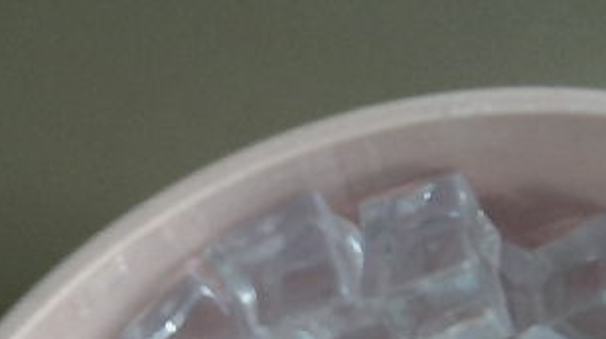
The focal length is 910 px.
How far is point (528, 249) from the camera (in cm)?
16.6
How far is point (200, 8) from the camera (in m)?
0.216
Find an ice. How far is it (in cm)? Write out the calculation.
Pixel: (433, 245)
Edges: (365, 289), (498, 251)
Span in the image = sqrt((498 - 365)^2 + (289 - 251)^2) = 138 px
Physical span: about 2.4 cm
Depth = focal length * physical span / span in the image = 910 * 2.4 / 138 = 15.8 cm
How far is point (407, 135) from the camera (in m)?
0.129
